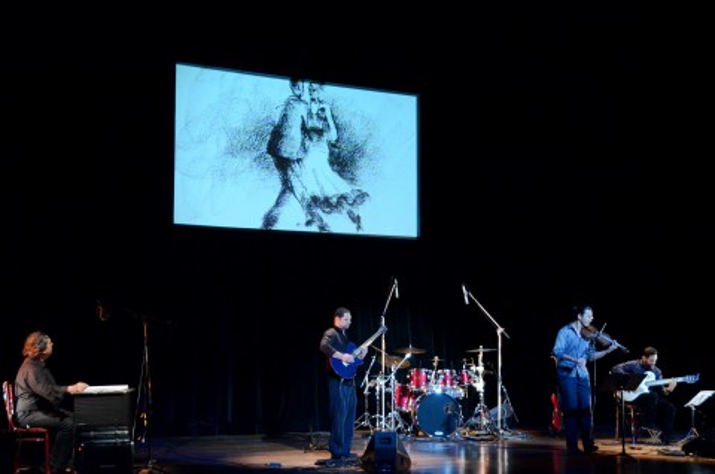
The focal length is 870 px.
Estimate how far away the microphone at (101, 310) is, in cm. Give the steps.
Opposite edges: (99, 299), (104, 321)
Actual size across the view ≈ 19.3 cm
Size in the image = √((104 - 99)² + (321 - 299)²) = 23 px
Depth = focal length × actual size / size in the image = 870 × 19.3 / 23 = 730.0 cm
